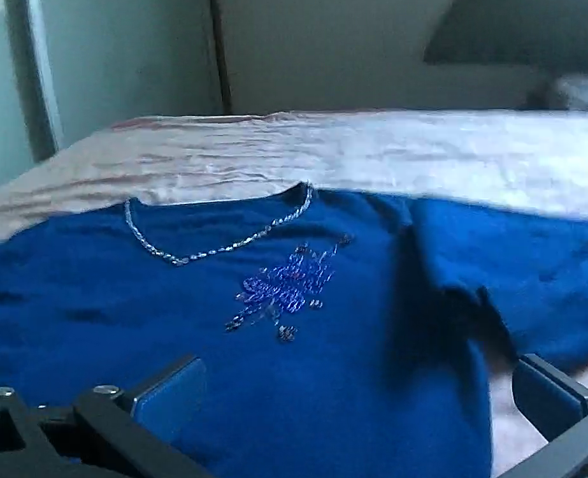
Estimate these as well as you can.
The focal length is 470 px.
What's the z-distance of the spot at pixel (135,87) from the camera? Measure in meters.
1.271 meters.

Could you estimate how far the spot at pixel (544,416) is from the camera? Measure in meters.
0.094 meters.

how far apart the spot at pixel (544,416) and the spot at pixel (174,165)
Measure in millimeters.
524 millimeters.

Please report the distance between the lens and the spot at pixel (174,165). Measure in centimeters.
55.9 centimeters.

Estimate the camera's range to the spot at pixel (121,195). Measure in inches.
19.1 inches.

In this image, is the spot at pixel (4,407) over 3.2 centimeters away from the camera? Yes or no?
Yes.

